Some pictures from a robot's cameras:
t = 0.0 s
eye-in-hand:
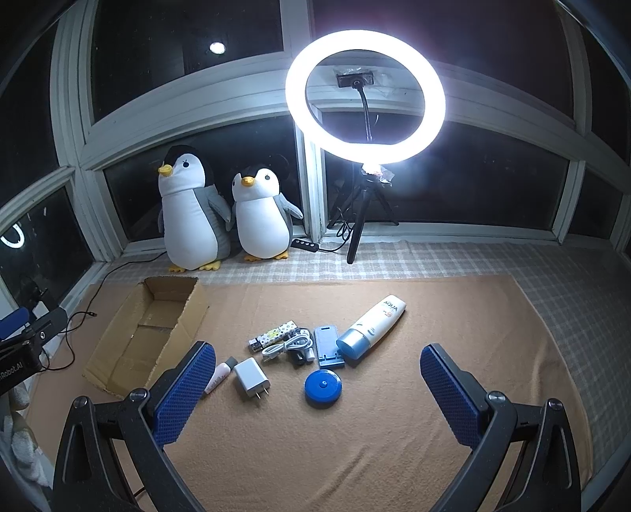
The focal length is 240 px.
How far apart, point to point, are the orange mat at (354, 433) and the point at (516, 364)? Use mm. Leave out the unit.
286
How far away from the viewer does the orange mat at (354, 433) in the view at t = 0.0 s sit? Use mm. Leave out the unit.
251
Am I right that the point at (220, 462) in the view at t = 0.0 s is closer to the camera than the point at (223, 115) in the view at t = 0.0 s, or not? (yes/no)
Yes.
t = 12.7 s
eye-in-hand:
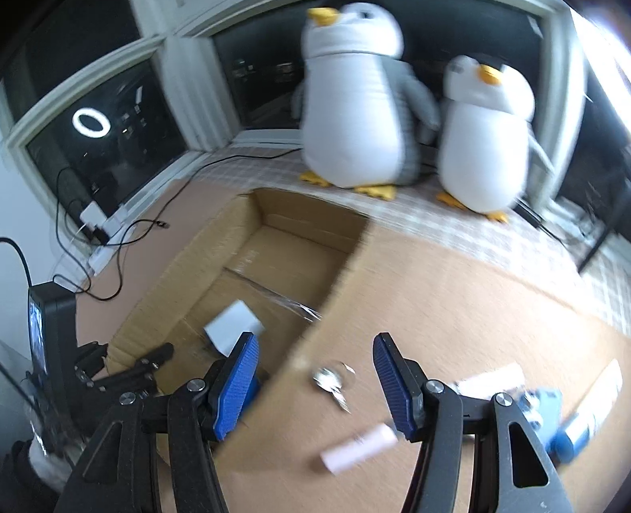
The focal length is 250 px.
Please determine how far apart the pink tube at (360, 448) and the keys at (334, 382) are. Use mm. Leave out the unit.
62
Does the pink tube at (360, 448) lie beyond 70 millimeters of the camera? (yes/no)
Yes.
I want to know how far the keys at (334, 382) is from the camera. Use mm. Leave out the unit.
185
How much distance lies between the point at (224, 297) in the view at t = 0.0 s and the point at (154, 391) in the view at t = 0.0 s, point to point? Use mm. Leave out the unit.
411
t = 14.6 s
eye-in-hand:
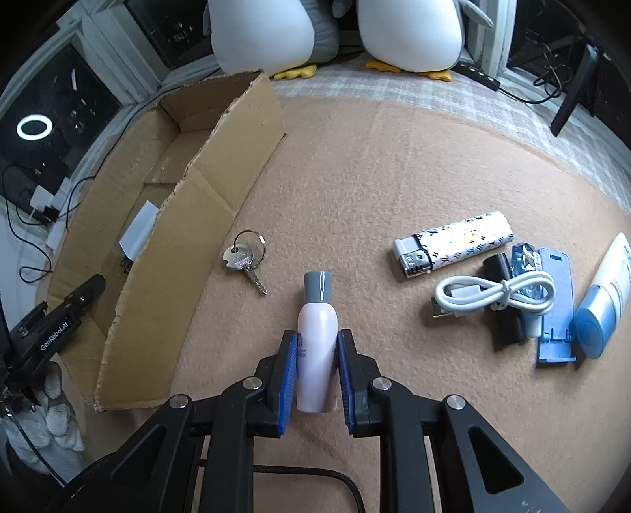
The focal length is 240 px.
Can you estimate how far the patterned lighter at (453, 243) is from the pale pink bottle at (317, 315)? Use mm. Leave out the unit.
85
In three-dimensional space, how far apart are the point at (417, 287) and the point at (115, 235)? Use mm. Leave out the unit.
287
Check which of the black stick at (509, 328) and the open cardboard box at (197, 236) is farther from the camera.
open cardboard box
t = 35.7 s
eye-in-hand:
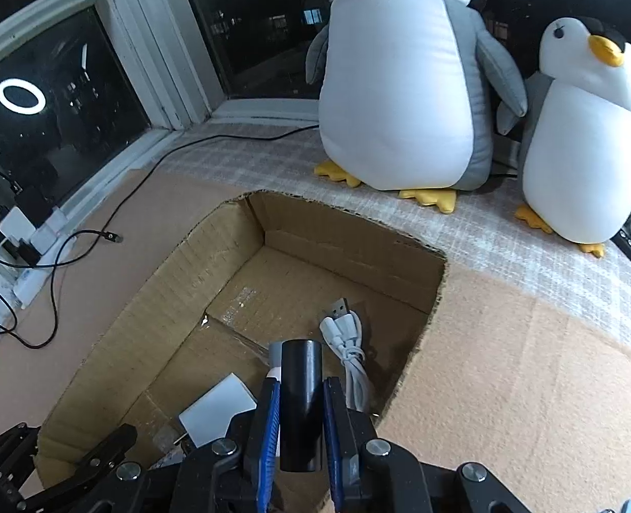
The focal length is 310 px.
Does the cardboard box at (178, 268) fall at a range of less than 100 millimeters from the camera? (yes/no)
No.
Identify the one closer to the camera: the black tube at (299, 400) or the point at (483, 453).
black tube at (299, 400)
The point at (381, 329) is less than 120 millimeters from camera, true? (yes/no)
No.
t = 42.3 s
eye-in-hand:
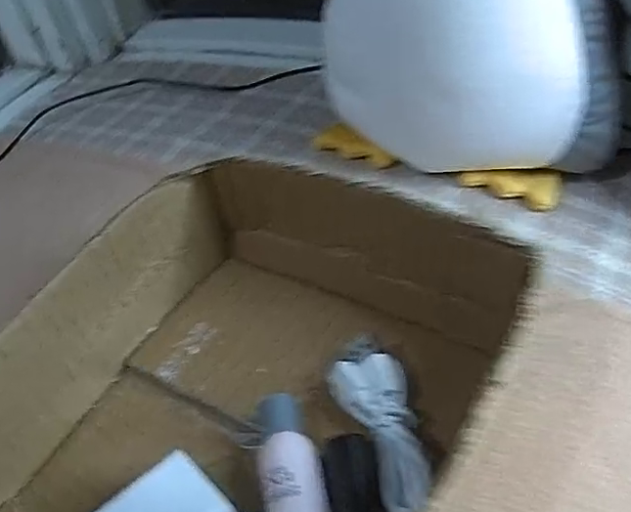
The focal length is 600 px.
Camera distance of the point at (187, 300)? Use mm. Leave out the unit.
283
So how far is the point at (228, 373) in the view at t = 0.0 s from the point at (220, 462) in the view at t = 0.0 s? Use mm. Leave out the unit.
136
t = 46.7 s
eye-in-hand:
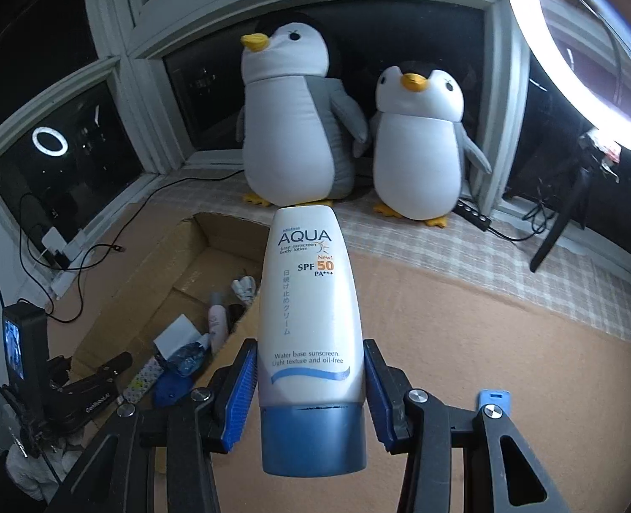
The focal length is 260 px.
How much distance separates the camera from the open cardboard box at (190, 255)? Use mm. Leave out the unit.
320
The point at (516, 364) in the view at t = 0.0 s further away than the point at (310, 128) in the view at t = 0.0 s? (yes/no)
No.
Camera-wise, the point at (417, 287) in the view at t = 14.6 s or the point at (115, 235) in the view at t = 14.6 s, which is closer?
point at (417, 287) in the view at t = 14.6 s
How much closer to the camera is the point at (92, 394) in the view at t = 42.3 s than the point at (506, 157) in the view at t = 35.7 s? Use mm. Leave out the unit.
57
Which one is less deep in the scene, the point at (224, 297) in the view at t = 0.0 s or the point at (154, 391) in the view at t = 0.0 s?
point at (154, 391) in the view at t = 0.0 s
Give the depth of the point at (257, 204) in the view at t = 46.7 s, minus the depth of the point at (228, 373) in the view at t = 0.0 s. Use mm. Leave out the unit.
93
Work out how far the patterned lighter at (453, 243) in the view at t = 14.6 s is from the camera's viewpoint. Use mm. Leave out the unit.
121
